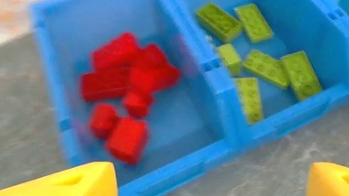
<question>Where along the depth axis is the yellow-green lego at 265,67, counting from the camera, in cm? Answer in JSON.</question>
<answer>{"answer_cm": 46.5}</answer>
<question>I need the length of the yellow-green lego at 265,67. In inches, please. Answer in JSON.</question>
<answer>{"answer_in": 2.4}</answer>
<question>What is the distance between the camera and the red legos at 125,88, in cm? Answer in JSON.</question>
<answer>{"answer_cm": 43.9}</answer>
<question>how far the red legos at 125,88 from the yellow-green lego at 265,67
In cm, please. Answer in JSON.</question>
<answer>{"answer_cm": 18.1}</answer>
